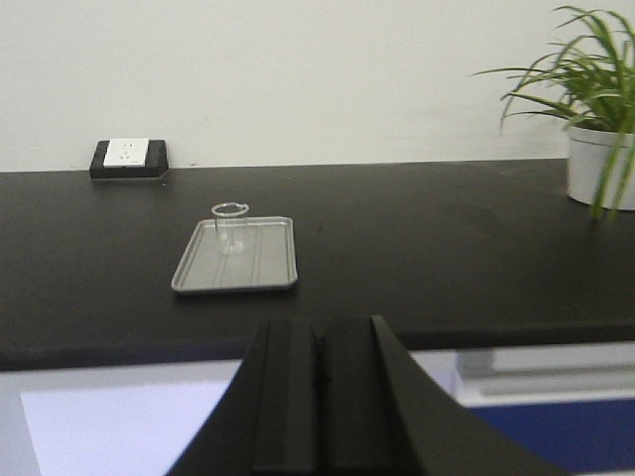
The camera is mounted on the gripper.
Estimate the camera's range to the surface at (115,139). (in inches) It's roughly 44.6 inches from the lens.
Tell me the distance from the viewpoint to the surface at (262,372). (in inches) Maybe 3.7 inches.
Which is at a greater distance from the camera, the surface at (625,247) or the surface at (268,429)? The surface at (625,247) lies farther out.
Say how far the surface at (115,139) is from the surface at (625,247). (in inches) Best guess: 40.1 inches.
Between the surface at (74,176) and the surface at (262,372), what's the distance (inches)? It comes to 45.3 inches.
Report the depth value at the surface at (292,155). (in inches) It's 46.5 inches away.
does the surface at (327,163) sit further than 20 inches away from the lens Yes
